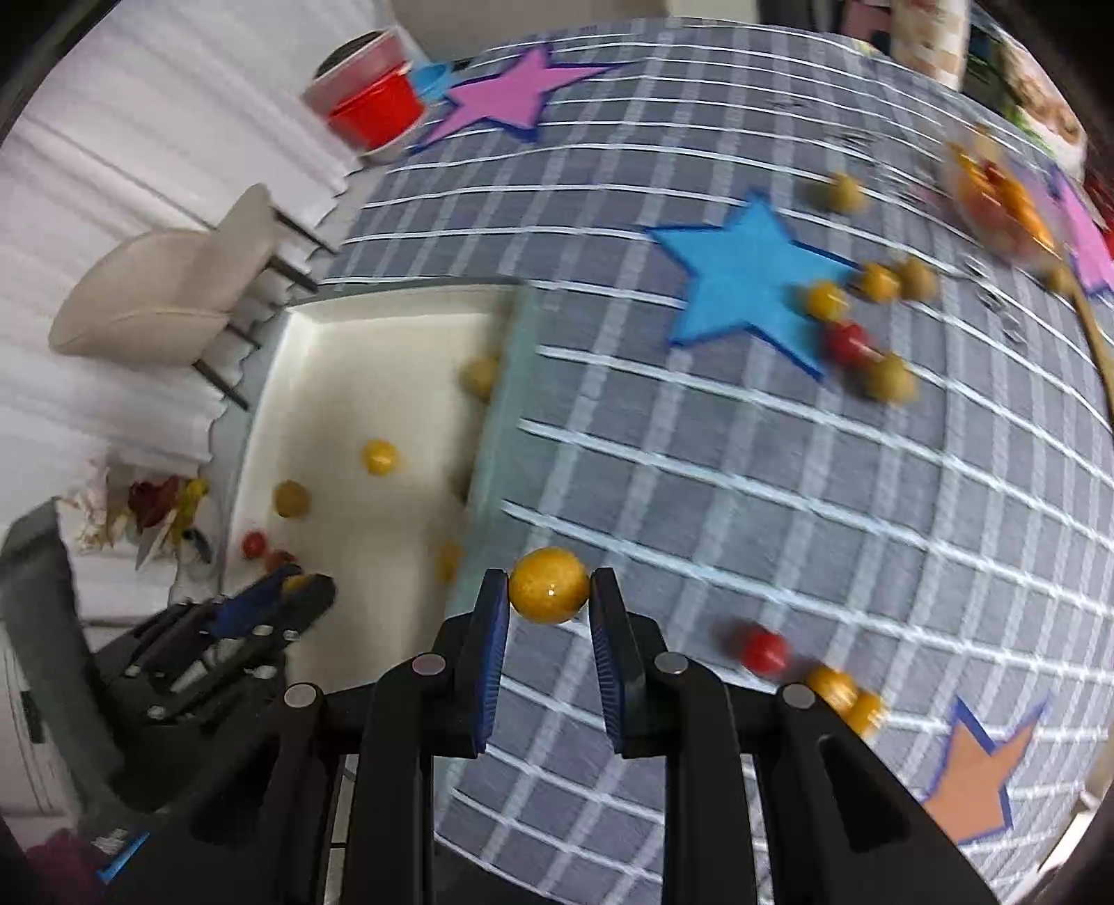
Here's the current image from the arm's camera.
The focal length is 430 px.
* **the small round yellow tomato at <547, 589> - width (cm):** 2
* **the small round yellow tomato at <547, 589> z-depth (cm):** 11
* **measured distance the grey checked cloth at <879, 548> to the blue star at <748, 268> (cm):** 16
